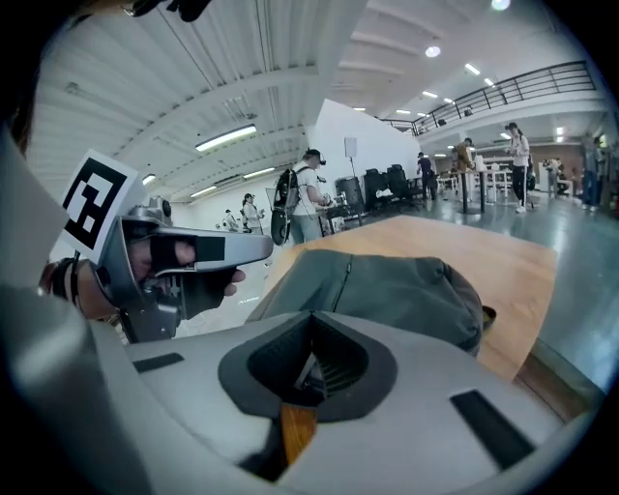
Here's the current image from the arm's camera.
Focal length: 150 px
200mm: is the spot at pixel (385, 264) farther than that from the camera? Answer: yep
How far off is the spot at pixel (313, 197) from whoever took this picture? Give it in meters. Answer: approximately 1.645m
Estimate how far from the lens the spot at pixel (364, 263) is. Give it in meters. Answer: approximately 0.367m
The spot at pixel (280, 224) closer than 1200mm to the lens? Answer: nope
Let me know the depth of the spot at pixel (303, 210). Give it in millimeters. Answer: approximately 1682mm
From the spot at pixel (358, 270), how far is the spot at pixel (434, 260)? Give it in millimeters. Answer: approximately 192mm
